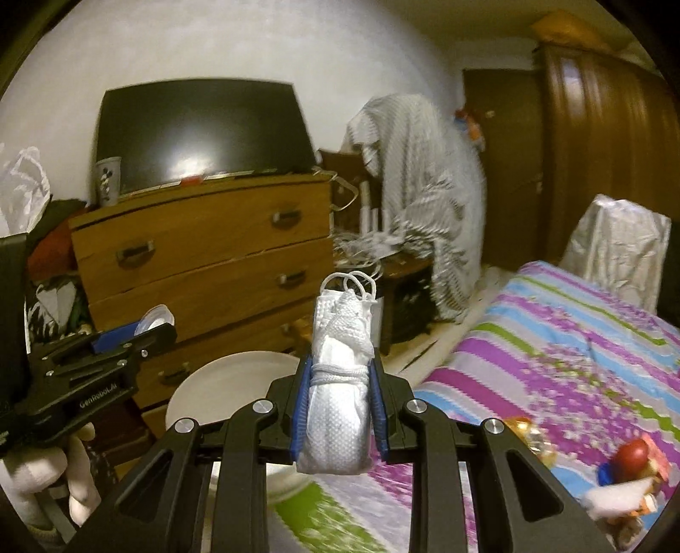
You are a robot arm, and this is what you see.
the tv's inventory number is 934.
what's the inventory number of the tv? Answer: 934
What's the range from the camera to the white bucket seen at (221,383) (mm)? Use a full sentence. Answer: Judging by eye, the white bucket seen at (221,383) is 401 mm from the camera.
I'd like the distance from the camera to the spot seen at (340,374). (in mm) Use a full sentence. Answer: Measured from the camera, the spot seen at (340,374) is 101 mm away.
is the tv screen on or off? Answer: the tv screen is off.
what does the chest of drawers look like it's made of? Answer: brown wood
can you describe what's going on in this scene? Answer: a black gripper is holding a bundled white item with thin loops on top, in what looks like a bedroom. there's a dresser with a tv on it to the left and a bed with a colourful striped cover to the right, with some small objects on it. a patterned cloth is draped over something in the back, near a door and a big wardrobe.
